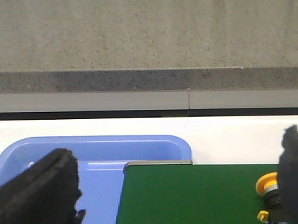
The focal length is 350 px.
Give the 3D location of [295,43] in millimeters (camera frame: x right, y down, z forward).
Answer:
(236, -110, 543)

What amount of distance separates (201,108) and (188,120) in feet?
0.092

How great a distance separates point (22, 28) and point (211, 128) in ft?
1.311

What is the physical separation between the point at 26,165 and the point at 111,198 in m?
0.141

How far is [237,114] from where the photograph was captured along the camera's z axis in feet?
1.861

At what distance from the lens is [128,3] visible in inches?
28.70

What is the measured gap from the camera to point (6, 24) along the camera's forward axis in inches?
27.05

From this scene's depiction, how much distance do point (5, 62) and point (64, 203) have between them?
1.686 feet

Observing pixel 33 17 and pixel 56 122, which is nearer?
pixel 56 122

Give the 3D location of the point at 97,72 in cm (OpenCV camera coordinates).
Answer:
(-7.7, -6.0, 53.6)

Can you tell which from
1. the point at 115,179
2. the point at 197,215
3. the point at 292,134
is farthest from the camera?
the point at 115,179

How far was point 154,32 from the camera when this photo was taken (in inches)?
24.34

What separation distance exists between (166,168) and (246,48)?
0.259 m

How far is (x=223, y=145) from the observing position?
1.690 ft

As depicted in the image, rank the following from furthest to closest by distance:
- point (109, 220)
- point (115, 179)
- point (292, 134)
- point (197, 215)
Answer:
point (115, 179) → point (109, 220) → point (197, 215) → point (292, 134)

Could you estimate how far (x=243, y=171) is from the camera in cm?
38.7

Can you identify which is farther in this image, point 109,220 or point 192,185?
point 109,220

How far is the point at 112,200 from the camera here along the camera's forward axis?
45.1 cm

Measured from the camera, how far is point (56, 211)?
0.331ft

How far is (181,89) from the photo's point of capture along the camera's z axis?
0.542 m

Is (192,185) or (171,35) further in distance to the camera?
(171,35)

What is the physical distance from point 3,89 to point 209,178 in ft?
1.204

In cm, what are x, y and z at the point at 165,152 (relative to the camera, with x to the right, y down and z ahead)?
(2.4, 5.6, 48.7)
